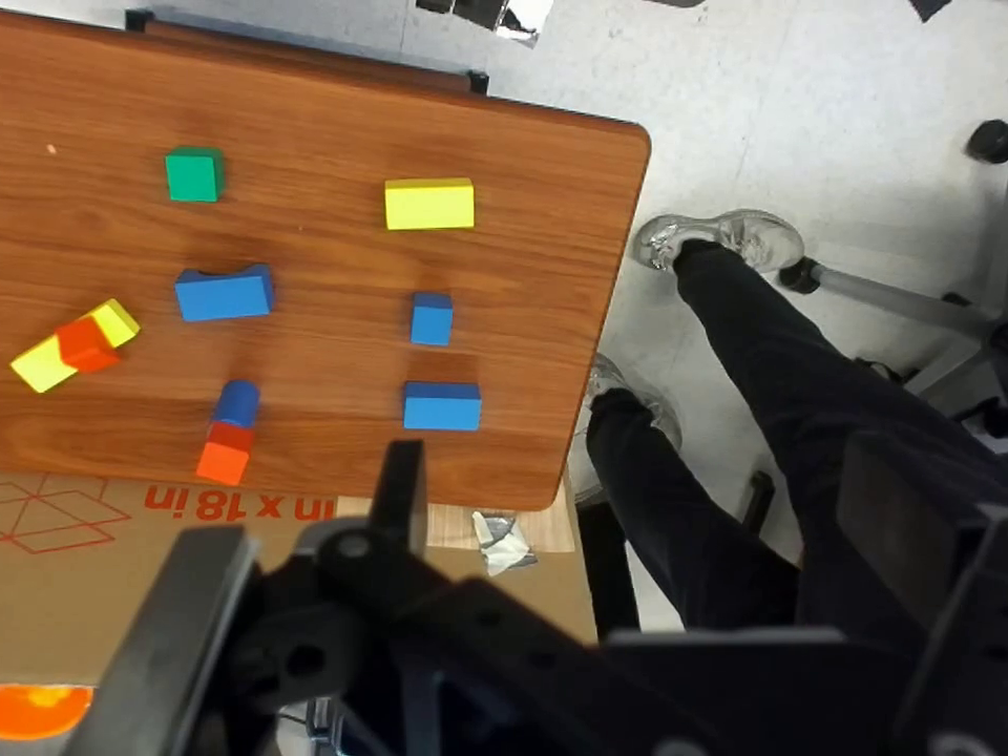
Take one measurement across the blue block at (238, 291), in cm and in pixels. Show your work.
Actual size ≈ 6.6 cm
Endpoints: (176, 297), (272, 288)
Size in the image = sqrt((272 - 176)^2 + (297 - 288)^2) = 96 px
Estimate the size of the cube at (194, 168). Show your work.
Actual size ≈ 3.3 cm
Endpoints: (194, 147), (194, 201)
Size in the image = 201 - 147 = 54 px
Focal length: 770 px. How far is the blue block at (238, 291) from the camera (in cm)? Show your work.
Distance = focal length * actual size / size in the image = 770 * 6.6 / 96 = 52.9 cm
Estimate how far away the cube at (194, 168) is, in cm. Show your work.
Distance = focal length * actual size / size in the image = 770 * 3.3 / 54 = 47.1 cm
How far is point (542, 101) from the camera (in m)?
1.241
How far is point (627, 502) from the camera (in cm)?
98.2
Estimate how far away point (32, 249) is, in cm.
53.3
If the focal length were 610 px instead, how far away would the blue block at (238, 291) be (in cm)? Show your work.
Distance = focal length * actual size / size in the image = 610 * 6.6 / 96 = 41.9 cm
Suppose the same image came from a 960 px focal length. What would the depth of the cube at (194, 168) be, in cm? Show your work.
Distance = focal length * actual size / size in the image = 960 * 3.3 / 54 = 58.7 cm
